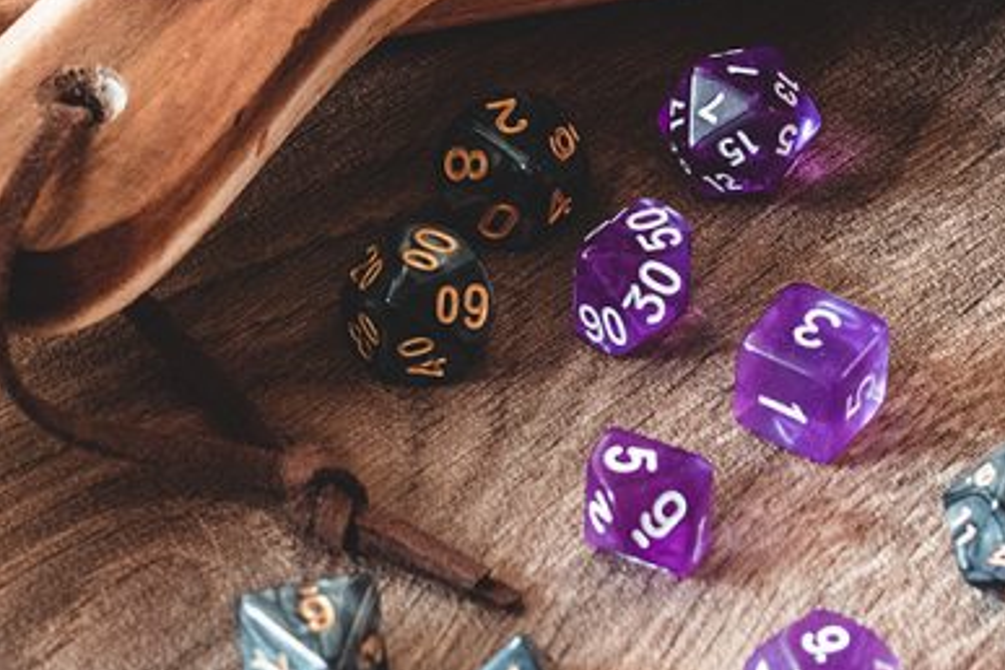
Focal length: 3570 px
Depth of the leather cord at 203,385 from the viewer?
A) 450mm B) 214mm C) 1995mm D) 948mm
A)
How far does the wooden board handle lie from the point of view of this shot?
A) 446mm B) 118mm C) 866mm D) 229mm
A)
